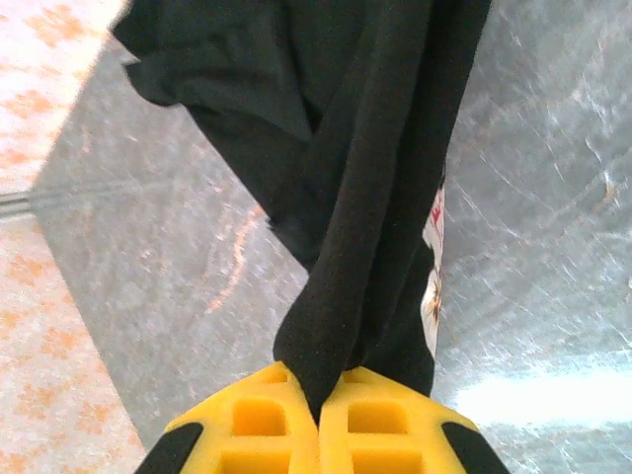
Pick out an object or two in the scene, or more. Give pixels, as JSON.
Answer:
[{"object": "t-shirt", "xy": [375, 148]}]

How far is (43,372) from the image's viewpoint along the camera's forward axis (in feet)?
2.085

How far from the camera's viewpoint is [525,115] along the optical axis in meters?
0.210

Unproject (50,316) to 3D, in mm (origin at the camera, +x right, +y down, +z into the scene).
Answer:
(-474, 146, 673)

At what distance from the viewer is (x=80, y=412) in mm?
648

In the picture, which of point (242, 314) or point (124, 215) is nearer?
point (242, 314)

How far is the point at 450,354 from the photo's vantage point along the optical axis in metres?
0.273

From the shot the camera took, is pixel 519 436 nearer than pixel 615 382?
No

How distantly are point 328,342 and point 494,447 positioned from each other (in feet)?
0.862

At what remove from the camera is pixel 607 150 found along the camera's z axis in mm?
194

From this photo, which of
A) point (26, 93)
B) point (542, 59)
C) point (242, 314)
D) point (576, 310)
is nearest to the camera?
point (542, 59)

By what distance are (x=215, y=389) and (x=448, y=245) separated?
13.75 inches

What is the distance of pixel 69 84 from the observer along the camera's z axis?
0.473 meters

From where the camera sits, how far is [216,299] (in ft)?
1.369

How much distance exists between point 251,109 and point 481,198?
7.37 inches

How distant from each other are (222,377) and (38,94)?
41.2 cm

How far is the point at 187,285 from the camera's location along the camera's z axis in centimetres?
44.4

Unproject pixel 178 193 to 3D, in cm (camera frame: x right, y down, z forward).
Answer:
(-15.0, -4.3, 40.9)
